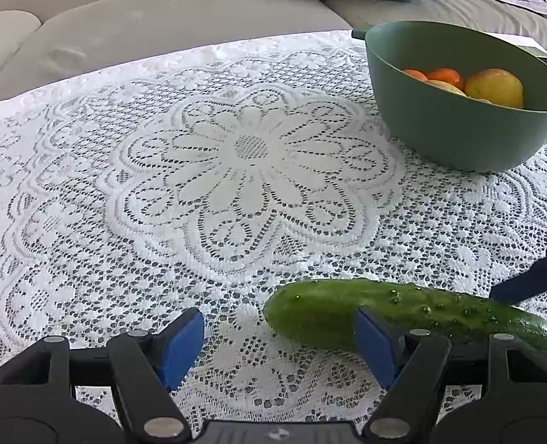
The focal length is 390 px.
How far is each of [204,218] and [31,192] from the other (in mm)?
175

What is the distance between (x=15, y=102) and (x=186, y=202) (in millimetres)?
391

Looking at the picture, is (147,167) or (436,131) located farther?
(147,167)

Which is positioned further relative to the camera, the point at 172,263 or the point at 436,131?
the point at 436,131

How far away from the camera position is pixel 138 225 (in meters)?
0.266

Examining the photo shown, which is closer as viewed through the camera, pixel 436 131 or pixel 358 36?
pixel 436 131

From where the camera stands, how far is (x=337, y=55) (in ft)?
1.545

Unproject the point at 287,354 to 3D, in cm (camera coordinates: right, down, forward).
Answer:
(0.7, 7.0, 19.6)

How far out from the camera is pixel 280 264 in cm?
23.9

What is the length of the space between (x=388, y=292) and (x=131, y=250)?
0.169 metres

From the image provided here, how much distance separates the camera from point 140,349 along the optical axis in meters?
0.095

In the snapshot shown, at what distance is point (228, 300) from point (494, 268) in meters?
0.175

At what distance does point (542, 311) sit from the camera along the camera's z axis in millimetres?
200

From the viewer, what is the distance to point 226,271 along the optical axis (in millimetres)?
237

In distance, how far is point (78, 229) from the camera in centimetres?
26.7

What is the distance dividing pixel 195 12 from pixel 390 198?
0.566 metres

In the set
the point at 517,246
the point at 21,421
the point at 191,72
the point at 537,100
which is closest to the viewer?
the point at 21,421

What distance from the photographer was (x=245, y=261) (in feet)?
0.793

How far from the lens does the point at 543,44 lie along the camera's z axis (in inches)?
27.37

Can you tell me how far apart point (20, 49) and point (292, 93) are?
67.0cm

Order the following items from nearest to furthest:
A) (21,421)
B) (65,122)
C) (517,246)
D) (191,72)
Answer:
1. (21,421)
2. (517,246)
3. (65,122)
4. (191,72)

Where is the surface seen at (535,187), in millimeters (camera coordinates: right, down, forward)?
(230, -30, 281)

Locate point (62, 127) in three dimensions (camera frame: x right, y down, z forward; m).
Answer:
(-0.237, -0.106, 0.378)
